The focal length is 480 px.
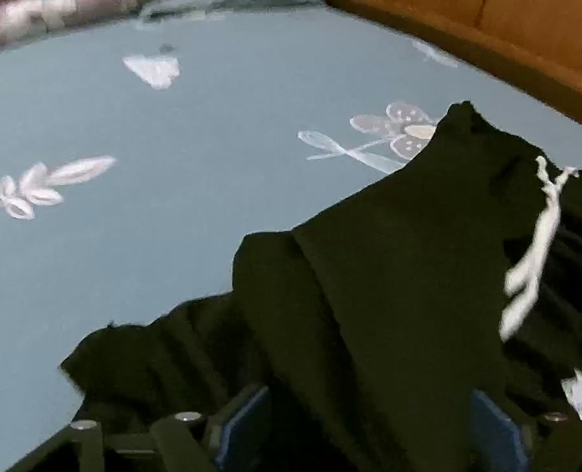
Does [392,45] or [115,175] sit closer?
[115,175]

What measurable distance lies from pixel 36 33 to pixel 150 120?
478 mm

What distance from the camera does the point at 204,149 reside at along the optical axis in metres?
0.468

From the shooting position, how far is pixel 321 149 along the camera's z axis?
48.9cm

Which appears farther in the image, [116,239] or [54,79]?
[54,79]

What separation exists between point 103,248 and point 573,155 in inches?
22.40

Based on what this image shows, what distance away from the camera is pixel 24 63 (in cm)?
66.4

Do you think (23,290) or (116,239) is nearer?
(23,290)

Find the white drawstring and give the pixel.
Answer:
[537, 248]

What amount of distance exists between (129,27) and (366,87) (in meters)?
0.476

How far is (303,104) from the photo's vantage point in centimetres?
57.2

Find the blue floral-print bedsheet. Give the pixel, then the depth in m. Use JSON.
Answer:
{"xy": [24, 117], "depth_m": 0.509}

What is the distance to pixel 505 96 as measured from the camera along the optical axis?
2.298 ft

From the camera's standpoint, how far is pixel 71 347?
0.277 metres

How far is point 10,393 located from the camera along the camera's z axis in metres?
0.246

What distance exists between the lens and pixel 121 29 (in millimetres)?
802

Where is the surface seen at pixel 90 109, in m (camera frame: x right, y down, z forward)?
(-0.241, -0.152, 0.529)

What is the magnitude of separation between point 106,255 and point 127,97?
0.285 meters

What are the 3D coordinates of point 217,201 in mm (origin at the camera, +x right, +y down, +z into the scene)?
(-62, -29, 404)
